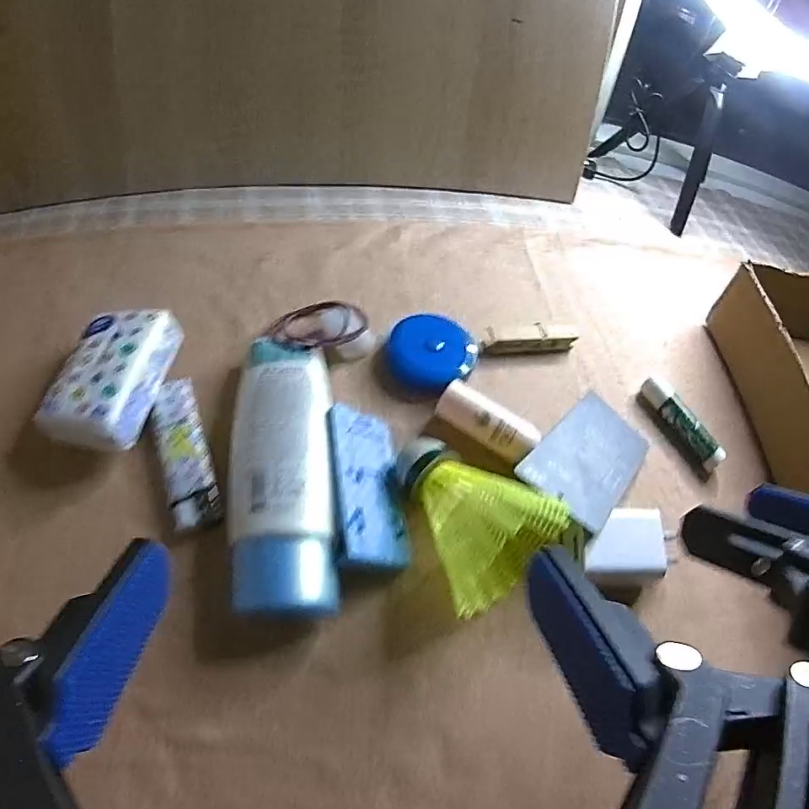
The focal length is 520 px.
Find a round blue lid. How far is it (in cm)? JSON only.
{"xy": [431, 350], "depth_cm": 27.8}
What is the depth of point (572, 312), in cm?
32.5
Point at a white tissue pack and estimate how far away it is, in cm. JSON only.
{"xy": [99, 403], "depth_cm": 22.1}
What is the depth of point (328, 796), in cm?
16.4
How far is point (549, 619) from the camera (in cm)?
9.2
